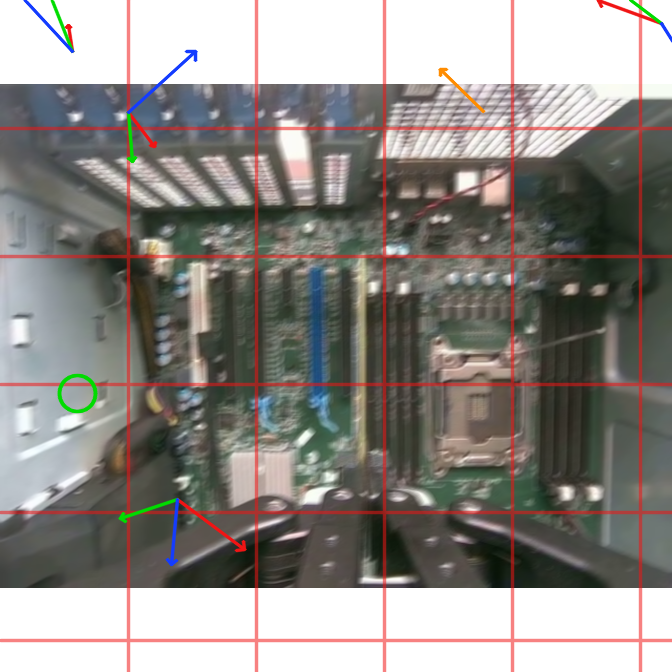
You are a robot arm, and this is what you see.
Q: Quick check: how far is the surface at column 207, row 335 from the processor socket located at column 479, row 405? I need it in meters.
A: approximately 0.198 m
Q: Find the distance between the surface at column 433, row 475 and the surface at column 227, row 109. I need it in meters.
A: approximately 0.263 m
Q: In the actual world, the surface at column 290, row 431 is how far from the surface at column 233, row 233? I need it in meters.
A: approximately 0.148 m
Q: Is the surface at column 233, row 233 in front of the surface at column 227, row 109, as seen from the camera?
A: no
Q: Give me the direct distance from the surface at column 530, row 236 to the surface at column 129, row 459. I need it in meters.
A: approximately 0.301 m
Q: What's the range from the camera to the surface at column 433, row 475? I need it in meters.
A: approximately 0.302 m
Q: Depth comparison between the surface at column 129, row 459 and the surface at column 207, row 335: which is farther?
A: the surface at column 207, row 335
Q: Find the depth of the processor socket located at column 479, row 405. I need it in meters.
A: approximately 0.299 m
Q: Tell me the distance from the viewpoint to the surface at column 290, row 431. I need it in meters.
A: approximately 0.301 m
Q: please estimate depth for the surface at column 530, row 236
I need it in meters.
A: approximately 0.297 m
